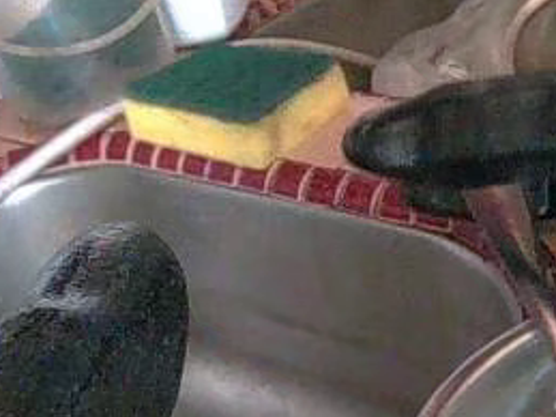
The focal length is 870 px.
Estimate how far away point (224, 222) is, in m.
0.423
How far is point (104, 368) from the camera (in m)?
0.076
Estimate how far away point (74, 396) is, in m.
0.070
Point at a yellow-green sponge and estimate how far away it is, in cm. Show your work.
Pixel: (241, 106)
Opposite edges: (127, 100), (339, 111)
Apparent size = sqrt((339 - 127)^2 + (111 - 100)^2) = 212 px
True size ≈ 10.7 cm
Distance from the camera = focal length * true size / apparent size = 870 * 10.7 / 212 = 43.9 cm
